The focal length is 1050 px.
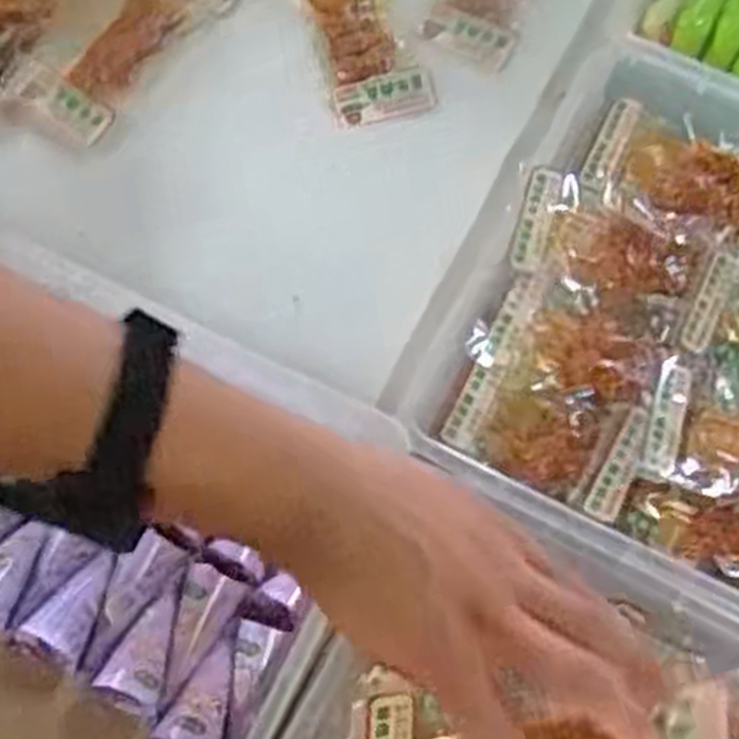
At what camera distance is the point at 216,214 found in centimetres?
68.8

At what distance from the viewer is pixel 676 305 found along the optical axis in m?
0.620

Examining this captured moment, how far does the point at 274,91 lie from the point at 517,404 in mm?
280

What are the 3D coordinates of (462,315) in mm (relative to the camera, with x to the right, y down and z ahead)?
(54, -31, 624)

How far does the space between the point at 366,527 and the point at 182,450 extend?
0.076m

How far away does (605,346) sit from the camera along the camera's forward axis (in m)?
0.611

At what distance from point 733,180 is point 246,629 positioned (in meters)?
0.396

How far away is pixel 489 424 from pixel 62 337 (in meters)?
0.302

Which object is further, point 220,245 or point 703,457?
point 220,245

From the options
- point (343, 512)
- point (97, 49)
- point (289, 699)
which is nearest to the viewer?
point (343, 512)

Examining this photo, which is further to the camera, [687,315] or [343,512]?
[687,315]

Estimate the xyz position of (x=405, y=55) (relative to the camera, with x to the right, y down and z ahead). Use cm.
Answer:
(2.5, -21.5, 72.7)

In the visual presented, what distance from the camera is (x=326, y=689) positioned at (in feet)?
1.750

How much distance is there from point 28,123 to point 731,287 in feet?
1.521

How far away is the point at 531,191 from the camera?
0.634 m

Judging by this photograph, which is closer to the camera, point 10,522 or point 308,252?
point 10,522

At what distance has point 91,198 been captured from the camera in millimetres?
692

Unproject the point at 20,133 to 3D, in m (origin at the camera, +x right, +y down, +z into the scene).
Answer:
(-0.234, -0.158, 0.704)

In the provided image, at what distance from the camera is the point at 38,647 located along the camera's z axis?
1.843 feet

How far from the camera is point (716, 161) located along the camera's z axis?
65.9cm

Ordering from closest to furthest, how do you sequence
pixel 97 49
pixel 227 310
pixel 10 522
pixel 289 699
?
pixel 289 699, pixel 10 522, pixel 227 310, pixel 97 49

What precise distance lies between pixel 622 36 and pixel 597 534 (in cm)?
33.3

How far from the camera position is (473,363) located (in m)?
0.608
